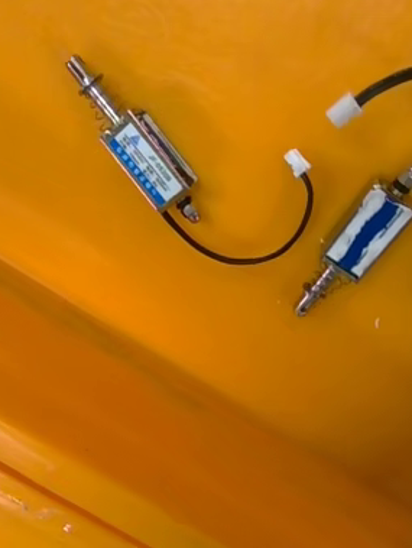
Seen from the camera, the spot at pixel (385, 217) lies at a depth of 17.3 cm.
Of the spot at pixel (216, 337) and the spot at pixel (269, 31), the one farther from the camera is the spot at pixel (216, 337).
The segment joining the spot at pixel (19, 54) and the spot at pixel (269, 31) has a length of 7.9 cm.
Of the pair the spot at pixel (19, 54) and the spot at pixel (15, 422), the one farther out is the spot at pixel (19, 54).
